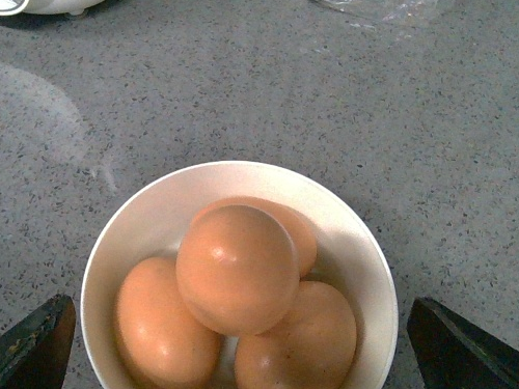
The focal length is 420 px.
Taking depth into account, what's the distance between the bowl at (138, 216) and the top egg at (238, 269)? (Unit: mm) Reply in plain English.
It's about 64mm.

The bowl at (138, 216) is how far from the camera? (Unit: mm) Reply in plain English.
That's 174mm.

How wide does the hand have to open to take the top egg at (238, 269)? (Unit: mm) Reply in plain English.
About 39mm.

